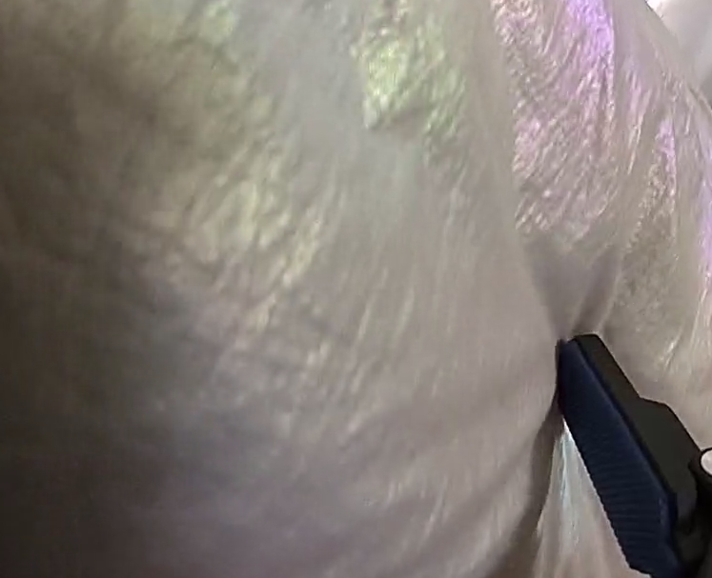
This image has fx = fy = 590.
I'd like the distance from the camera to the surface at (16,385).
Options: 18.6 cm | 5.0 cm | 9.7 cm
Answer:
5.0 cm
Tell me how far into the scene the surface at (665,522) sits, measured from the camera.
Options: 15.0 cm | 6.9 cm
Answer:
6.9 cm
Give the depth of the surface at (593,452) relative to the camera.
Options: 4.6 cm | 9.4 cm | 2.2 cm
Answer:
9.4 cm
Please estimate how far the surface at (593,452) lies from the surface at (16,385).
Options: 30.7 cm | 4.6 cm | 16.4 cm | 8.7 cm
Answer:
8.7 cm
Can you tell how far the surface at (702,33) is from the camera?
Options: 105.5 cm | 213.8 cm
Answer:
105.5 cm
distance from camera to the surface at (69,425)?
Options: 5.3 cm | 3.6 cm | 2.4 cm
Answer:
5.3 cm
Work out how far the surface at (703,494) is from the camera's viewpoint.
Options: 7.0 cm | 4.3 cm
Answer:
7.0 cm
